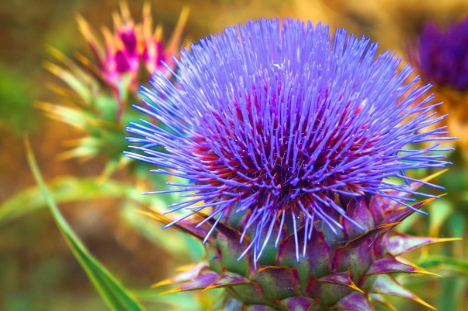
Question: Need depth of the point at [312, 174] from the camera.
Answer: Approximately 0.165 meters.

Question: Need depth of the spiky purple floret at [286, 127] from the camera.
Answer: Approximately 0.168 meters.

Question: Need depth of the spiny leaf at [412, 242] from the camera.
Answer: Approximately 0.174 meters.

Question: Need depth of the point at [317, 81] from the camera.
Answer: Approximately 0.167 meters.

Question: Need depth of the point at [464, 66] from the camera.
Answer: Approximately 0.228 meters.

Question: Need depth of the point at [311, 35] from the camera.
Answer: Approximately 0.176 meters.

